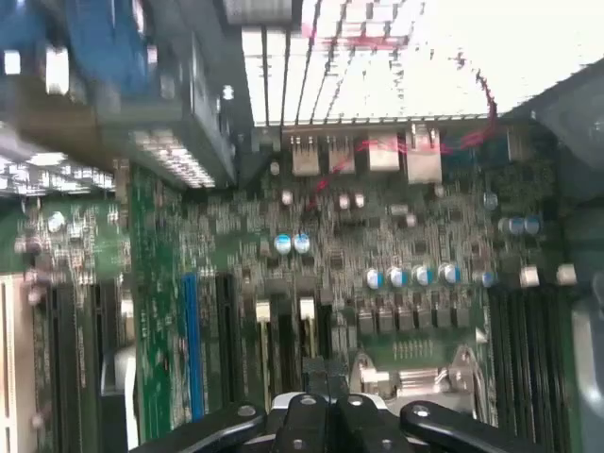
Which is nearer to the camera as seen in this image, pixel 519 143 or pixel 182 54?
pixel 182 54

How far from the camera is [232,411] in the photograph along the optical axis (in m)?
0.10

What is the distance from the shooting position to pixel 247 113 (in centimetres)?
14.3

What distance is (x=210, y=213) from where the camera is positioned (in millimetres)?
195

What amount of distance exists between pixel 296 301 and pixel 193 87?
12.6 cm

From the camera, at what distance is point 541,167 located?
0.21 meters

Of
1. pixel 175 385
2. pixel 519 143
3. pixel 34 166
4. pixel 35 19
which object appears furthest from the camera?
pixel 519 143

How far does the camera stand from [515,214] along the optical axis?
20.5 centimetres

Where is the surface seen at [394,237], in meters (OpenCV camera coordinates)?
(0.051, 0.003, 0.200)

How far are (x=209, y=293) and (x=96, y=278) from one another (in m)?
0.06

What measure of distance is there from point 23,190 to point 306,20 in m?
0.16

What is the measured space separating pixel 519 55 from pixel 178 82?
9.8 centimetres

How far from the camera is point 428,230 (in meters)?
0.20

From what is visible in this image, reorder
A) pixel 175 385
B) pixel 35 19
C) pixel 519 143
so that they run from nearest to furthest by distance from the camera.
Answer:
pixel 35 19 → pixel 175 385 → pixel 519 143

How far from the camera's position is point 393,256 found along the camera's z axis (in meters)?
0.20

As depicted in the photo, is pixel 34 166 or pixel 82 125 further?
pixel 34 166

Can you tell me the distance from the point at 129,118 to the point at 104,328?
0.429ft

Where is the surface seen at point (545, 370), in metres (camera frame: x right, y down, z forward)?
(0.134, 0.076, 0.202)

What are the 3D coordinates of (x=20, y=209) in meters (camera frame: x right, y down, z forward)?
(-0.142, -0.012, 0.187)

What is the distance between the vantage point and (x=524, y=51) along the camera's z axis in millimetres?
108

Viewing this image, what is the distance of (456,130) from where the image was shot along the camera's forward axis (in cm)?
17.7

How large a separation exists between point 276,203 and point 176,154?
8.0 cm

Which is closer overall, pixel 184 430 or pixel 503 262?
pixel 184 430
